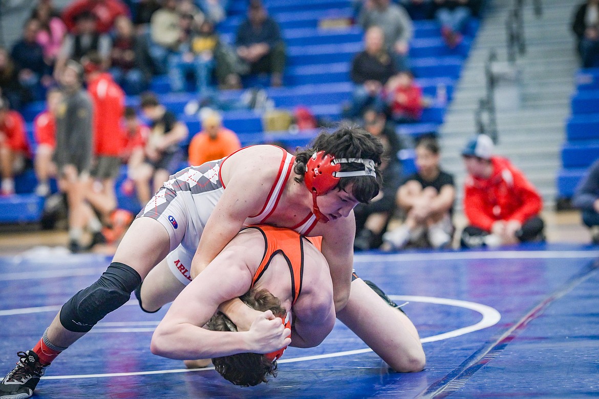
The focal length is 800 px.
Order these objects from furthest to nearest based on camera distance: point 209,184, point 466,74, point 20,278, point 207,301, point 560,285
point 466,74, point 20,278, point 560,285, point 209,184, point 207,301

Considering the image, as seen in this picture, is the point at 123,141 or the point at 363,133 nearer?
the point at 363,133

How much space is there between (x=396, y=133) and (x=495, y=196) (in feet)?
5.67

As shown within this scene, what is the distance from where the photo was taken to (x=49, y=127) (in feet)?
33.2

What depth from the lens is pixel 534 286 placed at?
502 cm

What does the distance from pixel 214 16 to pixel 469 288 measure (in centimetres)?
851

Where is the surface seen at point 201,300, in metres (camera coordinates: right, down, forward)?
(-0.34, 0.36, 2.80)

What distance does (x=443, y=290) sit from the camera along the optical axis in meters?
5.16

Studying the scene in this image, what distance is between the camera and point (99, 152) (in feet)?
29.1

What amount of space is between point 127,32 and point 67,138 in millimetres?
4093

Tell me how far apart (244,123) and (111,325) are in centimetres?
622

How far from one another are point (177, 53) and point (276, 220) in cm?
919

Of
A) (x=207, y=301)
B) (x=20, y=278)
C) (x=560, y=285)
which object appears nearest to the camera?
(x=207, y=301)

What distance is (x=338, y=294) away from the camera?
3242mm

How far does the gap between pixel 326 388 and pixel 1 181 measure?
8.61 meters

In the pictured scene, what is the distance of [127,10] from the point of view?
516 inches

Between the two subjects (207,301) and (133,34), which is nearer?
(207,301)

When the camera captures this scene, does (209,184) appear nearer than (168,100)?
Yes

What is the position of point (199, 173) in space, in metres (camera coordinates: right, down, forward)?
(-0.46, -0.12, 3.64)

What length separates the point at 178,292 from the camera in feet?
12.3

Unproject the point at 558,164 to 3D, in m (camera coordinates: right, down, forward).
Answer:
(3.14, -0.42, 9.67)

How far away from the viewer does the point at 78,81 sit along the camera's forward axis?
27.2 feet

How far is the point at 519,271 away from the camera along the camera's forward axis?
18.4ft
